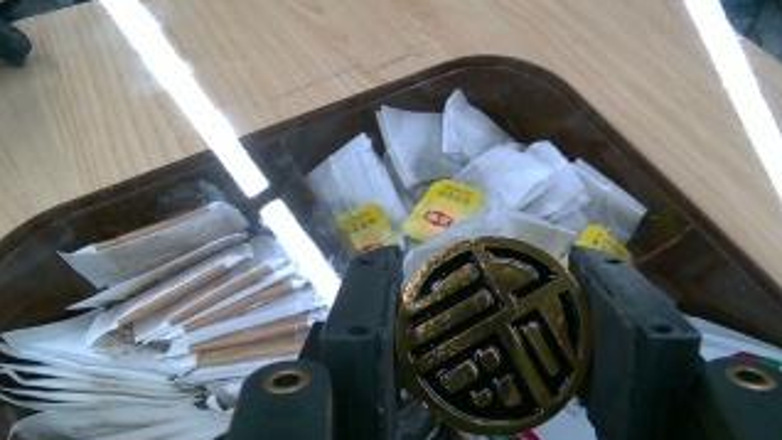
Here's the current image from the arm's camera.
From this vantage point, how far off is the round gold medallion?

~0.089 meters

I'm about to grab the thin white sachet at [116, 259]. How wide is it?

~0.015 meters

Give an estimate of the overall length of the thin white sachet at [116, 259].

~0.064 meters

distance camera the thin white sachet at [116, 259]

~0.206 meters

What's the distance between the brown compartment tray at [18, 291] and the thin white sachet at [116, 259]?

~0.033 meters

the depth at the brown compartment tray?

~0.191 meters

